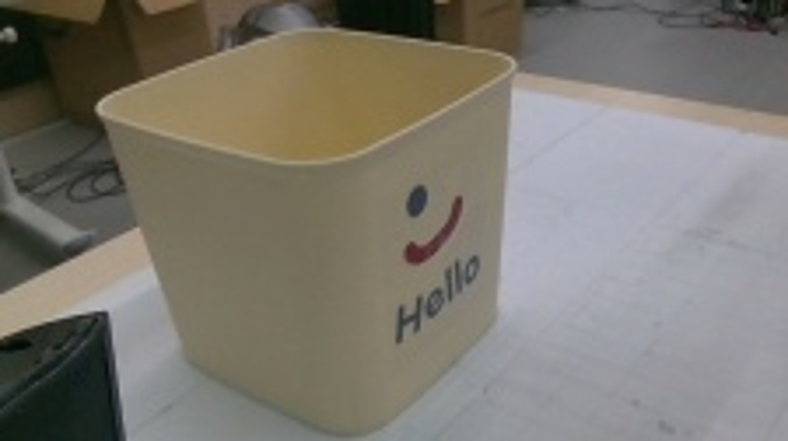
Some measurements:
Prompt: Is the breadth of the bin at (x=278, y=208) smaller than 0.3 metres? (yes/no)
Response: yes

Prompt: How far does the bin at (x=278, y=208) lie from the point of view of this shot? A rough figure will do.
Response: 0.29 metres

